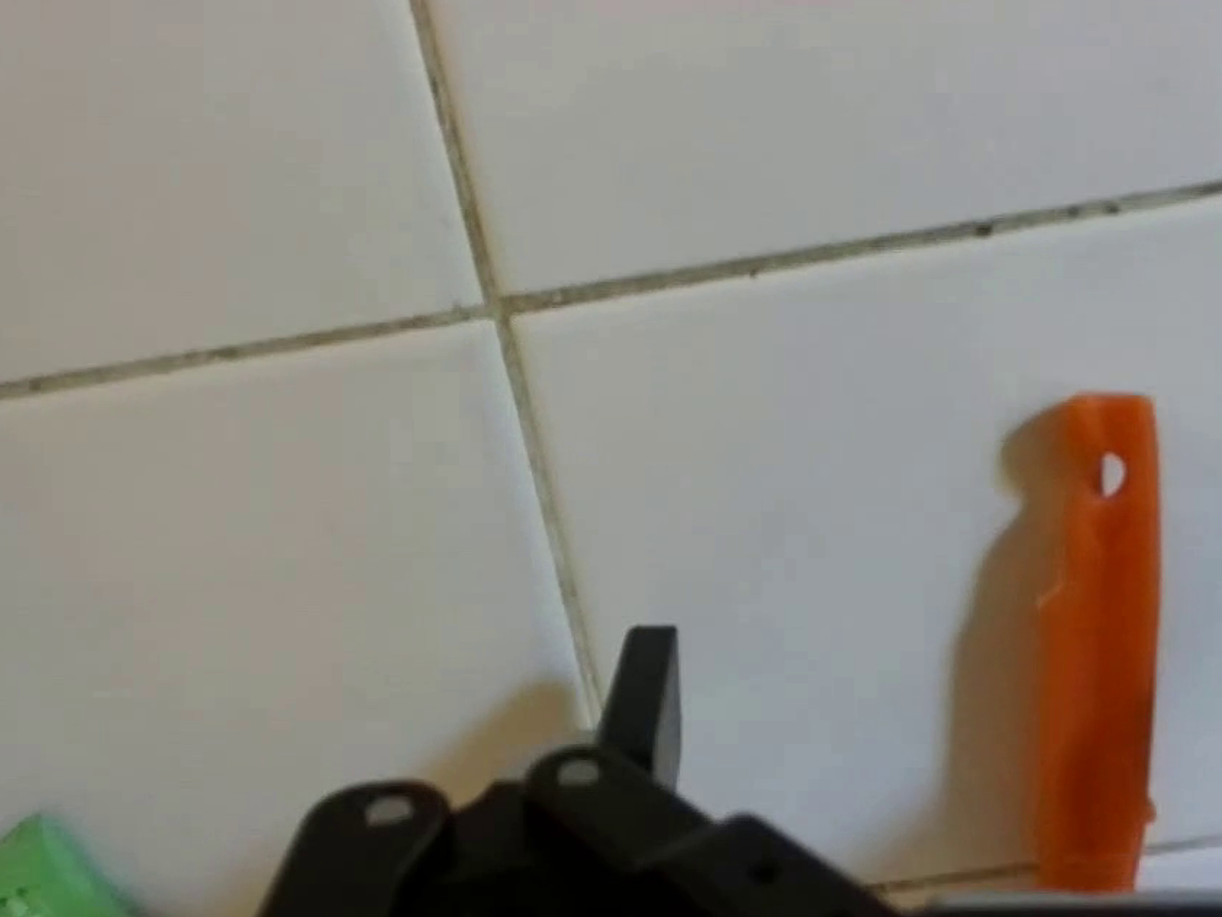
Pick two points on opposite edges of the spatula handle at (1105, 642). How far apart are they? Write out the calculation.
Real size ≈ 1.7 cm
Edges: (1040, 642), (1155, 643)
Size in pixels = √((1155 - 1040)² + (643 - 642)²) = 115 px
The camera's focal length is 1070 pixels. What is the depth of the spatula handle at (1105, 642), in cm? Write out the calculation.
Depth = focal length · real size / size in pixels = 1070 · 1.7 / 115 = 15.8 cm
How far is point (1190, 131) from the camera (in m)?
0.147
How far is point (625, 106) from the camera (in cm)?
14.6
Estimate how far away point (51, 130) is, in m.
0.147
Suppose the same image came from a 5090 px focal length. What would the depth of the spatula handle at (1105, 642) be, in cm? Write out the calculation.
Depth = focal length · real size / size in pixels = 5090 · 1.7 / 115 = 75.2 cm
